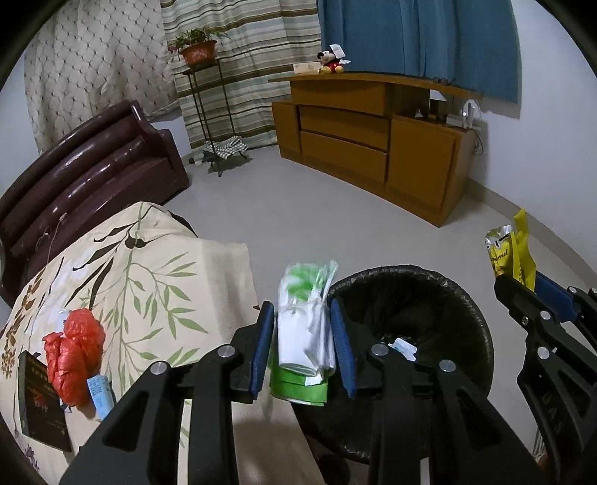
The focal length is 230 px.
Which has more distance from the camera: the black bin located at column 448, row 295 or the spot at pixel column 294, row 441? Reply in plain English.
The black bin located at column 448, row 295, by depth.
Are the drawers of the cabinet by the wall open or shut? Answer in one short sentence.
The cabinet drawers are shut.
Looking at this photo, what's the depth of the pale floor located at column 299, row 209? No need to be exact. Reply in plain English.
Its depth is about 1245 mm.
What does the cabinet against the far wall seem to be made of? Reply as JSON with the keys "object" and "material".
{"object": "cabinet", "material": "wood"}
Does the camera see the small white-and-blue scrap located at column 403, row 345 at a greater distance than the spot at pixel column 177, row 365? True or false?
true
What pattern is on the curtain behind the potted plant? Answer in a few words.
Horizontal stripes
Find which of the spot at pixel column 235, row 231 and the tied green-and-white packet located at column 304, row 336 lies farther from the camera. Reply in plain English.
The spot at pixel column 235, row 231 lies farther out.
